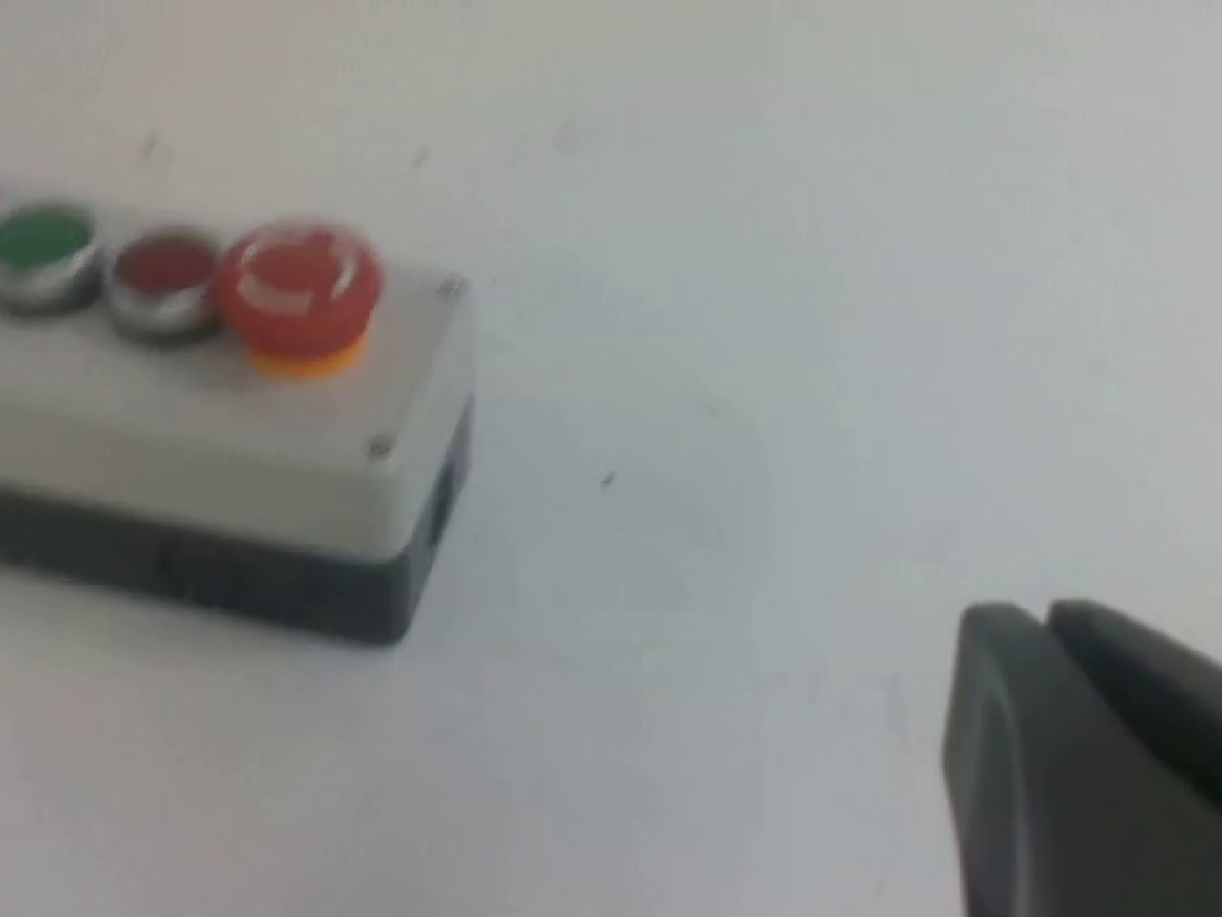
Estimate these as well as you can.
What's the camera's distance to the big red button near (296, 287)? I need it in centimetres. 27.1 cm
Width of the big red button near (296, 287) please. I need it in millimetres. 38 mm
